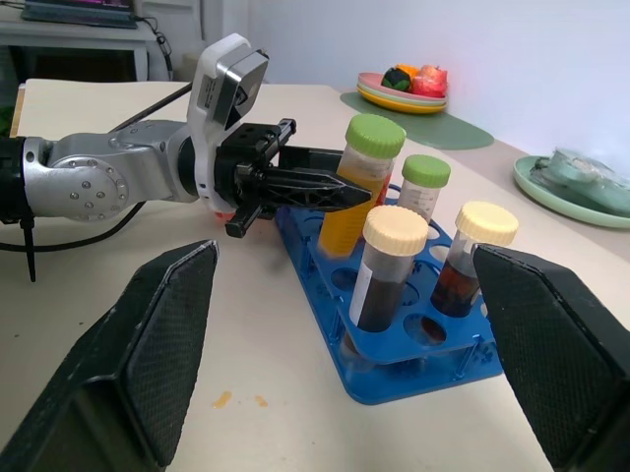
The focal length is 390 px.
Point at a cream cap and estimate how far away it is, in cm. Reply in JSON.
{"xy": [395, 230], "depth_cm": 20.3}
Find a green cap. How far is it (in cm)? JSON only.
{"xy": [372, 135], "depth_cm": 25.2}
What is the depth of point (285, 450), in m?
0.212
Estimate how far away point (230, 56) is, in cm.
23.0
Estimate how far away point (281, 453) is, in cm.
21.1
